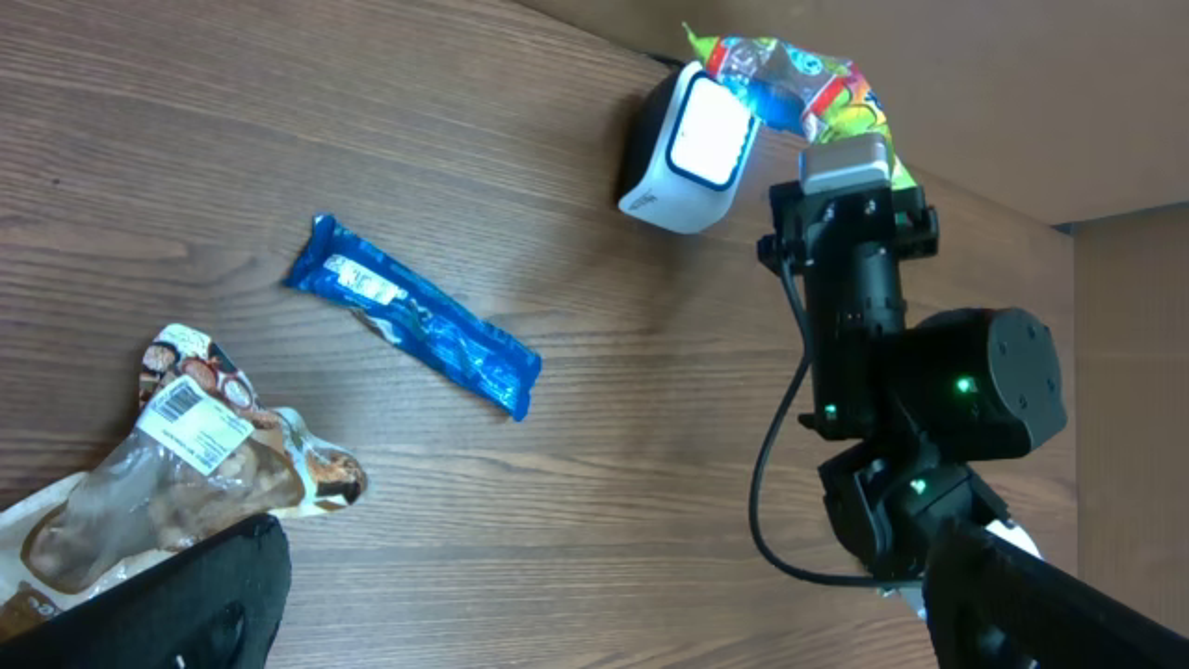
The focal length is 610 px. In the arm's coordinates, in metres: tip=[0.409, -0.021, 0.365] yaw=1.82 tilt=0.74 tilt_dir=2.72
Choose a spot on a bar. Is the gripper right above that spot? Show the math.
Bar: pixel (413, 339)
Going straight down, the gripper lands at: (328, 428)
Offset right in the picture: about 0.051 m
Offset up in the picture: about 0.063 m
Picture right, in the arm's axes = (cos(yaw), sin(yaw)) = (cos(1.82), sin(1.82)) = (-0.247, 0.969)
Picture up, in the arm's axes = (-sin(yaw), cos(yaw)) = (-0.969, -0.247)
Move = offset right * picture right + offset up * picture up = 0.051 * (-0.247, 0.969) + 0.063 * (-0.969, -0.247) = (-0.074, 0.034) m
Goal = tip + move = (0.409, -0.021) + (-0.074, 0.034) = (0.335, 0.013) m
Length of the move = sqrt((-0.074)^2 + 0.034^2) = 0.081 m
Lined up (within 0.02 m)? 0.081 >= 0.02, so no
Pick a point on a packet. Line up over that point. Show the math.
Packet: pixel (807, 84)
Going straight down, the gripper lands at: (328, 428)
Offset right in the picture: about 0.234 m
Offset up in the picture: about 0.213 m
Picture right, in the arm's axes = (cos(yaw), sin(yaw)) = (cos(1.82), sin(1.82)) = (-0.247, 0.969)
Picture up, in the arm's axes = (-sin(yaw), cos(yaw)) = (-0.969, -0.247)
Move = offset right * picture right + offset up * picture up = 0.234 * (-0.247, 0.969) + 0.213 * (-0.969, -0.247) = (-0.264, 0.174) m
Goal = tip + move = (0.409, -0.021) + (-0.264, 0.174) = (0.145, 0.153) m
Length of the move = sqrt((-0.264)^2 + 0.174^2) = 0.316 m
Lined up before moving (within 0.02 m)? 0.316 >= 0.02, so no
